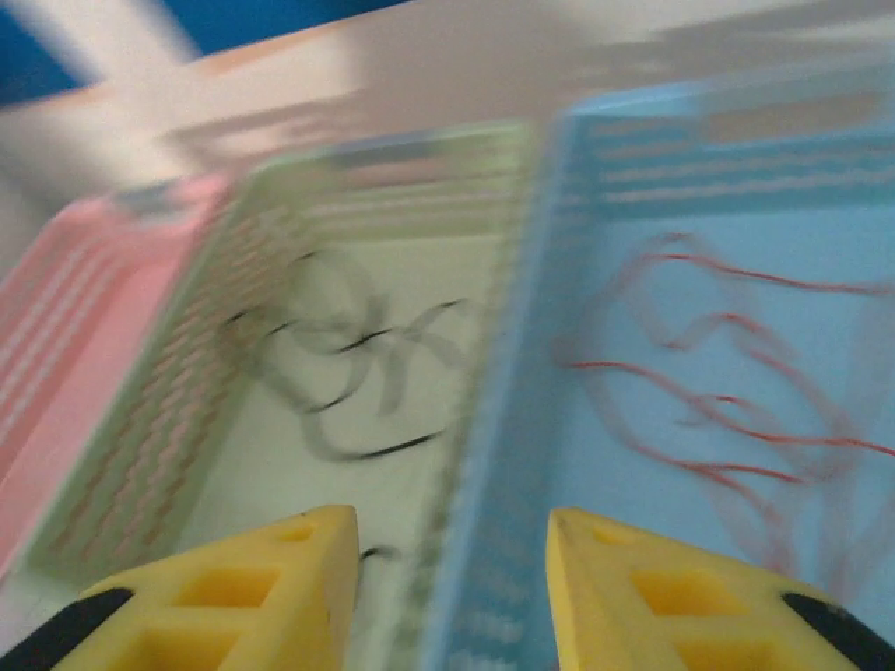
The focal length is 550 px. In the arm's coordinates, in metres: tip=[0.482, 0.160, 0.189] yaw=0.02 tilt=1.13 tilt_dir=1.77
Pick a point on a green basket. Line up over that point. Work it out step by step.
Green basket: pixel (462, 252)
Spot straight below the gripper: (600, 648)
Offset right in the picture ≈ -0.055 m
Offset up in the picture ≈ 0.237 m
Picture right, in the arm's axes = (cos(yaw), sin(yaw)) = (cos(0.02), sin(0.02)) = (1.000, 0.020)
Picture up, in the arm's axes = (-sin(yaw), cos(yaw)) = (-0.020, 1.000)
Move = offset right · picture right + offset up · picture up = -0.055 · (1.000, 0.020) + 0.237 · (-0.020, 1.000) = (-0.060, 0.236) m
New position = tip + move = (0.482, 0.160) + (-0.060, 0.236) = (0.422, 0.396) m
Distance to move = √((-0.060)² + 0.236²) = 0.244 m
Lined up before moving (within 0.02 m)? 0.244 ≥ 0.02, so no
